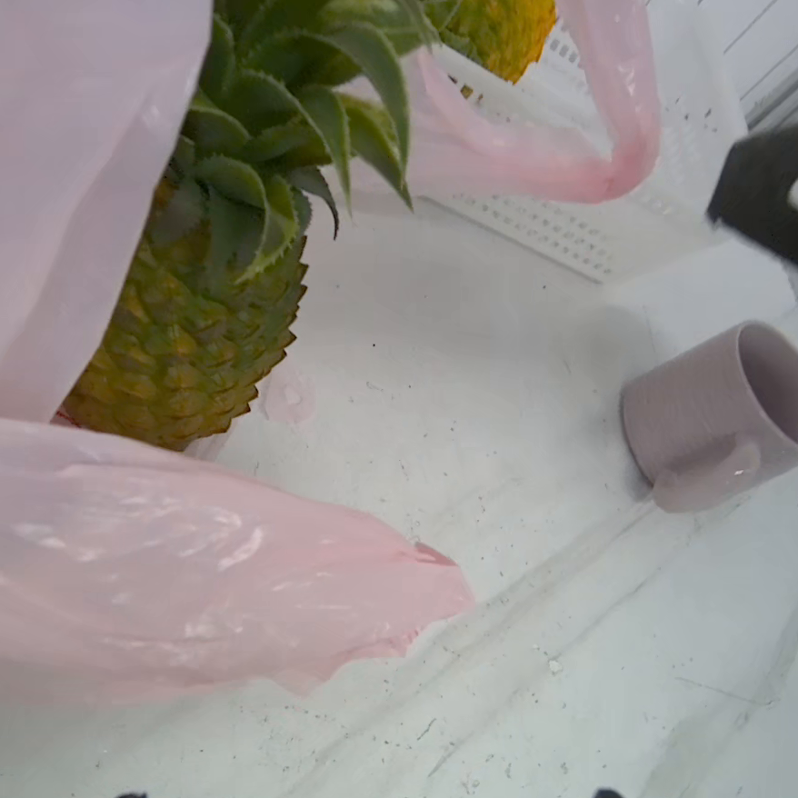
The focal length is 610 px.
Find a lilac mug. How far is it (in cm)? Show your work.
Pixel: (726, 413)
Opposite edges: (691, 348), (759, 485)
Span in the image = sqrt((759 - 691)^2 + (485 - 348)^2) = 153 px
Physical span ≈ 9.0 cm
Depth = focal length * physical span / span in the image = 610 * 9.0 / 153 = 35.9 cm
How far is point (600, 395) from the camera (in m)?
0.432
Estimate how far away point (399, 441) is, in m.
0.336
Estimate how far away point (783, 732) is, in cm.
39.9
